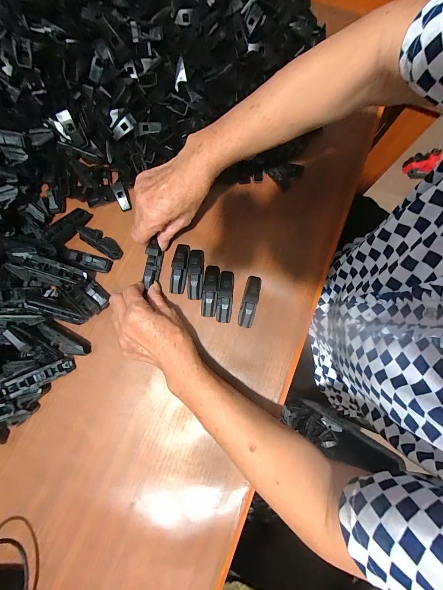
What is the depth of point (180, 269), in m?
0.349
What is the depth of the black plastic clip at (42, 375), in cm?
31.3
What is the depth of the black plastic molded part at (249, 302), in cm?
35.5
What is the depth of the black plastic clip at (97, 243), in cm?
36.1
